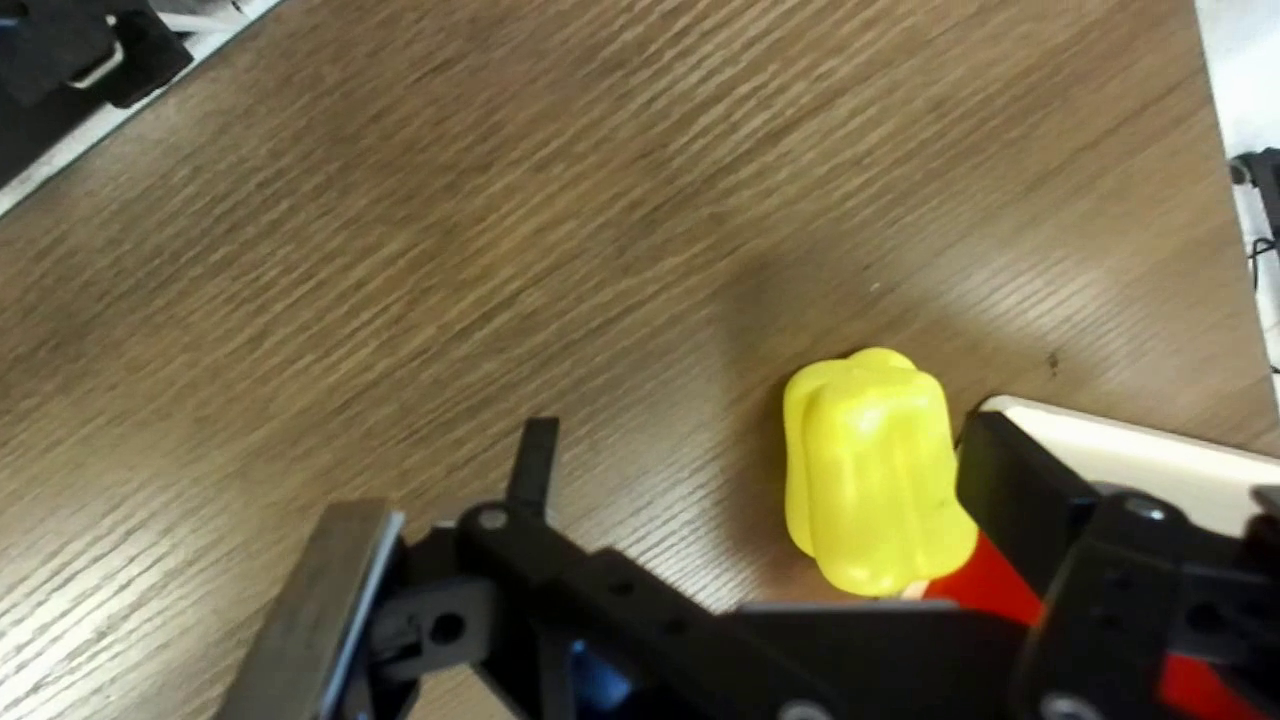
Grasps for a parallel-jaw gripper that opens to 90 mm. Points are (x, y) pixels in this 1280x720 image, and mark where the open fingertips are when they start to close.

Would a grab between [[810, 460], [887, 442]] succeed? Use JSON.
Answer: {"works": false, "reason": "too_narrow"}

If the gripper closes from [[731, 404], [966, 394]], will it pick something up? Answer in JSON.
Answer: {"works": true}

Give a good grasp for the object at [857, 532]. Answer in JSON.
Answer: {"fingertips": [[793, 561], [827, 331]]}

